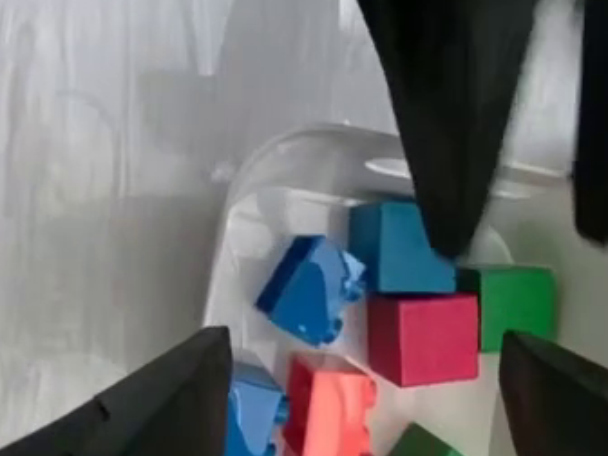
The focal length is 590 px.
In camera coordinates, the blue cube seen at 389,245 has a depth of 201 mm.
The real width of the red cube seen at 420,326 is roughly 40 mm.
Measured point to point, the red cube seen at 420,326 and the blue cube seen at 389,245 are 30 mm apart.
